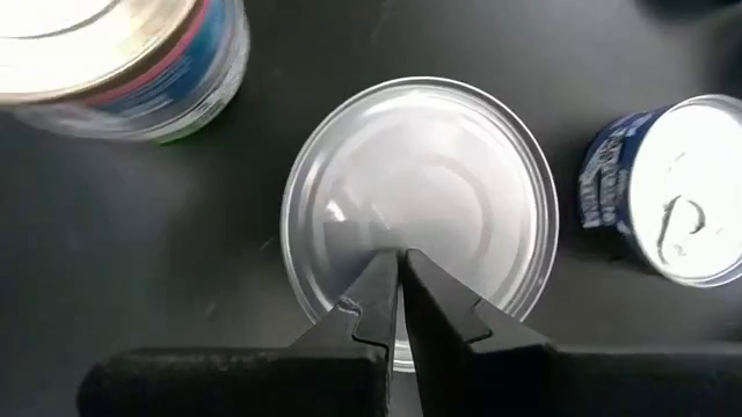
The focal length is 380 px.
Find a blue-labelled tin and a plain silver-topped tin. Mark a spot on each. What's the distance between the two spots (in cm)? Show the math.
Blue-labelled tin: pixel (661, 183), depth ~ 16.2 cm
Plain silver-topped tin: pixel (421, 175), depth ~ 12.1 cm
Difference across the image ~ 11.0 cm
Depth difference = 16.2 - 12.1 = 4.1 cm
Straight-line distance = sqrt(difference across the image**2 + depth difference**2) = sqrt(11.0**2 + 4.1**2) = 11.7 cm
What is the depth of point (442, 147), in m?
0.122
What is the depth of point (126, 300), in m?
0.152
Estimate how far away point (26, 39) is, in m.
0.080
